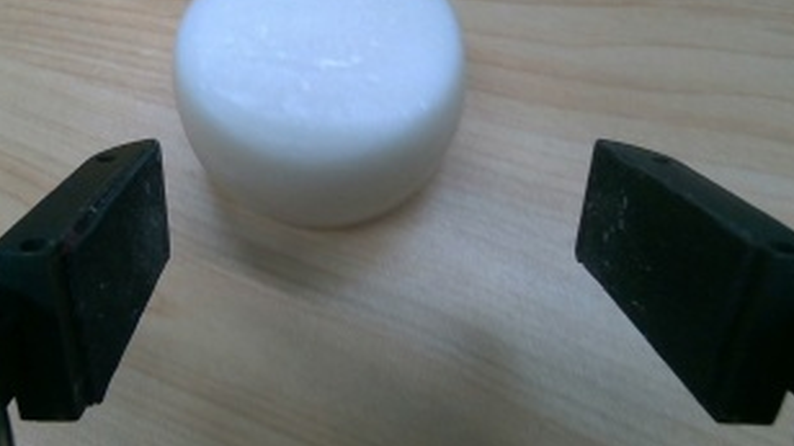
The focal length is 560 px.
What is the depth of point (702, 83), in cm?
15.6
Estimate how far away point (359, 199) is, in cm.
11.8
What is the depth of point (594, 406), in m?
0.12
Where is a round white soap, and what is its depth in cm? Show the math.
Position in the image: (320, 50)
Edges: (176, 85), (462, 85)
Apparent span = 462 - 176 = 286 px
Physical span: about 6.0 cm
Depth = focal length * physical span / apparent span = 560 * 6.0 / 286 = 11.7 cm
